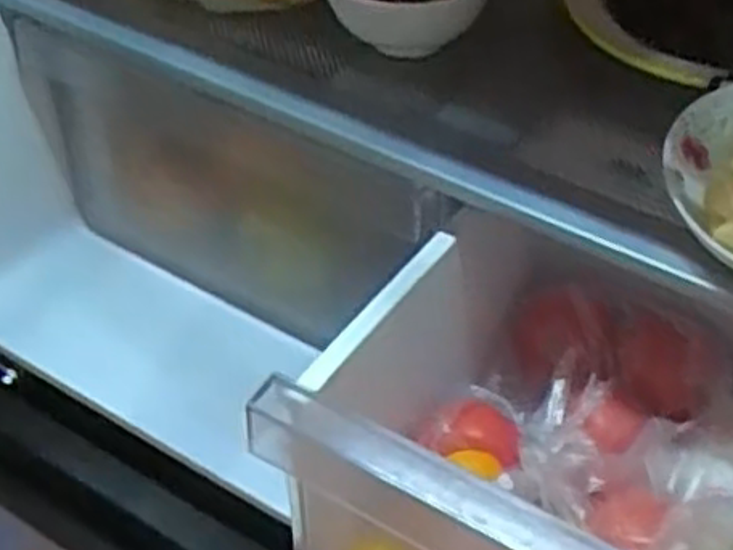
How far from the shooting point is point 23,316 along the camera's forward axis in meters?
0.81

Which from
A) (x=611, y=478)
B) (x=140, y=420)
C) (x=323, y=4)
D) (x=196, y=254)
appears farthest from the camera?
(x=196, y=254)

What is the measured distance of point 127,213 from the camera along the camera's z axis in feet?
2.73

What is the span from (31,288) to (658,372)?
0.50 meters

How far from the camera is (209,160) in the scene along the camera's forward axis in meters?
0.71

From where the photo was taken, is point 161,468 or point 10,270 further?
point 10,270

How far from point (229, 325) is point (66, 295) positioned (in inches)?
5.98

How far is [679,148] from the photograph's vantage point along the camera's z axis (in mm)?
516

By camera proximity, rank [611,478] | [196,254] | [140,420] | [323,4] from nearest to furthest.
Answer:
[611,478], [323,4], [140,420], [196,254]

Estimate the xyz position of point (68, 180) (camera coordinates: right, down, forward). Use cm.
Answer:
(-24.3, -7.7, 84.0)

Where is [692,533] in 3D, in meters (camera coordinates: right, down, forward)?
(0.177, 0.141, 0.518)

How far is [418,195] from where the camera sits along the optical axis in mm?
585

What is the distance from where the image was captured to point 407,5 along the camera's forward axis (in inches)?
22.81

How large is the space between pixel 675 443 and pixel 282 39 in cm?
35.3

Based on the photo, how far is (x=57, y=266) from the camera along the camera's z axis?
840mm

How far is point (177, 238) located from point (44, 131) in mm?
129

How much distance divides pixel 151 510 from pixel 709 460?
411 mm

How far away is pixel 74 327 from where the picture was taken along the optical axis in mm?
803

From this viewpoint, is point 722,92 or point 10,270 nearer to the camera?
point 722,92

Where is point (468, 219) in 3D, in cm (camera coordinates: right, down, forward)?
(6.1, -3.3, 57.9)

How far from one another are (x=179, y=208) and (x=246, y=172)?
114 mm

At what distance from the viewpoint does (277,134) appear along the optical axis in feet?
2.05
